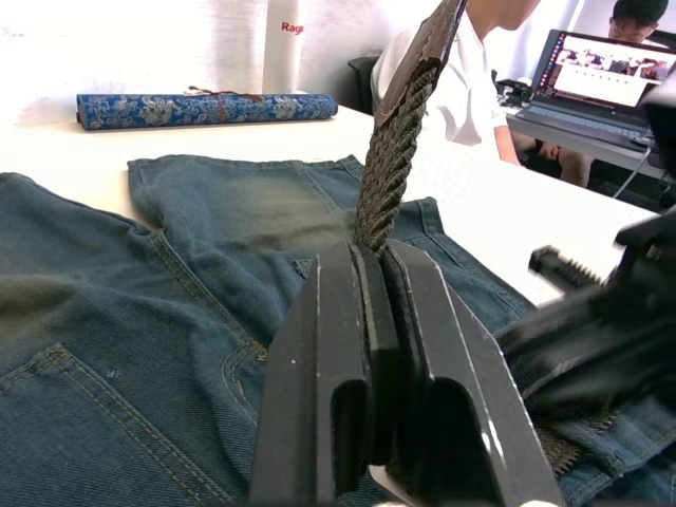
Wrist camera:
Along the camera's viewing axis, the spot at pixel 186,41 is 63.3 cm out.
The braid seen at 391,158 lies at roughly 9.8 cm from the camera.
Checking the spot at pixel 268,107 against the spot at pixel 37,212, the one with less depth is the spot at pixel 37,212.
